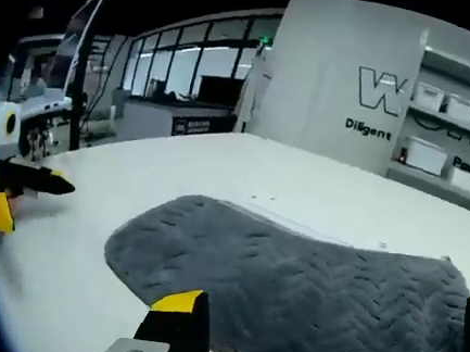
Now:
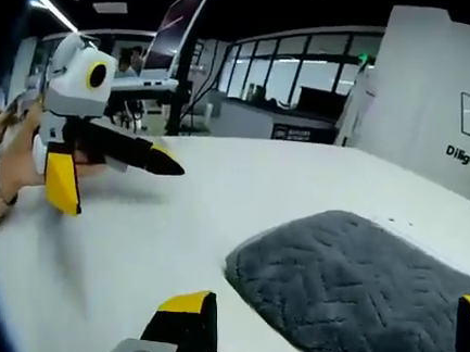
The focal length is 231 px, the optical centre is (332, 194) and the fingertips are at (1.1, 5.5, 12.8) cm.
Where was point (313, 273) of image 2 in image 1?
[159, 249]
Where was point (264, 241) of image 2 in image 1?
[128, 229]
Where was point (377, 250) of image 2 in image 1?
[214, 225]
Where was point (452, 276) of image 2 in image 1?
[290, 240]
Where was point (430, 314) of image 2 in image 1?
[254, 278]
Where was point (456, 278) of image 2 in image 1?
[295, 242]
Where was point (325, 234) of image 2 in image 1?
[171, 216]
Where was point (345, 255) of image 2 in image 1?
[182, 232]
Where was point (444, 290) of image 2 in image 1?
[277, 254]
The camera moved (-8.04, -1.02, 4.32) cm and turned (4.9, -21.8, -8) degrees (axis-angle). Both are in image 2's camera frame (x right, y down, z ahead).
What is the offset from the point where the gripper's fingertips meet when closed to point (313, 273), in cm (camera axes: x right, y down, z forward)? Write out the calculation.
Match in image 1: (159, 249)
Lens distortion: too large to triangulate
Estimated depth ≈ 15.8 cm
Right of the camera ≈ -1.4 cm
Down from the camera ≈ 5.7 cm
Offset = (right, down, depth) − fingertips = (-1.4, 5.7, 15.8) − (1.1, 5.5, 12.8) = (-2.5, 0.2, 3.0) cm
Is that point where the fingertips would close? no
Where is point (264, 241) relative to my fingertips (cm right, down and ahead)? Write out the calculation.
Match in image 1: (128, 229)
Lens distortion: too large to triangulate
Estimated depth ≈ 17.4 cm
Right of the camera ≈ -5.4 cm
Down from the camera ≈ 3.8 cm
Offset = (right, down, depth) − fingertips = (-5.4, 3.8, 17.4) − (1.1, 5.5, 12.8) = (-6.5, -1.7, 4.6) cm
Is that point where the fingertips would close? no
